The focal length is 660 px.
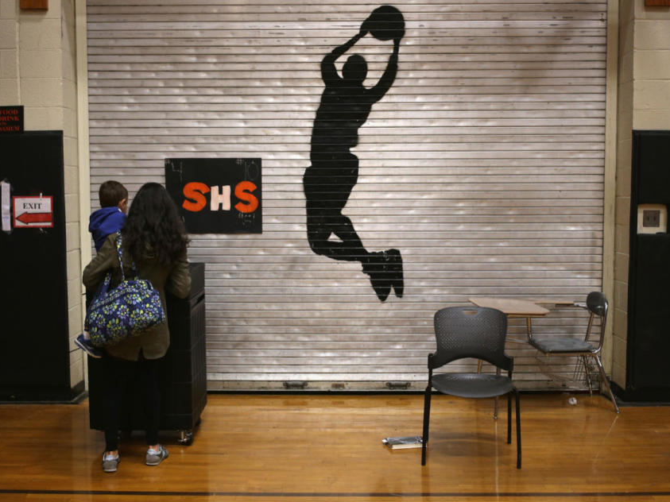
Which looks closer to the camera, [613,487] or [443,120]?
[613,487]

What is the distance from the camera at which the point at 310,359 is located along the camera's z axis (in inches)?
225

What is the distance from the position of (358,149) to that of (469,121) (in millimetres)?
965

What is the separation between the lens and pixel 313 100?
5.58m

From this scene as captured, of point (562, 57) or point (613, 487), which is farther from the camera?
point (562, 57)

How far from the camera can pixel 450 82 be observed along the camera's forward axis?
18.2ft

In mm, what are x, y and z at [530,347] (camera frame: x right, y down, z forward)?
(1690, 835, 5662)

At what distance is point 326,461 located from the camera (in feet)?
13.9

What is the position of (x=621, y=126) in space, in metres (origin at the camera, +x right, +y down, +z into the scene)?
(2.38, -1.03, 5.45)

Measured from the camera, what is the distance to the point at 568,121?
5560 millimetres

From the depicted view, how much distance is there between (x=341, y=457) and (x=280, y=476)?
0.48 m

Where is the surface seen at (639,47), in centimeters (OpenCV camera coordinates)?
(243, -163, 523)

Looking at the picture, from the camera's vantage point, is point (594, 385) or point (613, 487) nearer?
point (613, 487)

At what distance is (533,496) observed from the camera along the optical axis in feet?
12.3

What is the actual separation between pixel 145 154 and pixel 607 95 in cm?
394

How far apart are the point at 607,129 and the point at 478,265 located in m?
1.58

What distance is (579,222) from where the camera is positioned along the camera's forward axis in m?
5.62

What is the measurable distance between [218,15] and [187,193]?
1.52m

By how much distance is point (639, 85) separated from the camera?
523cm

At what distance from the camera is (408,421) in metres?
4.97

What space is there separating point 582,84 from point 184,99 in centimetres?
336
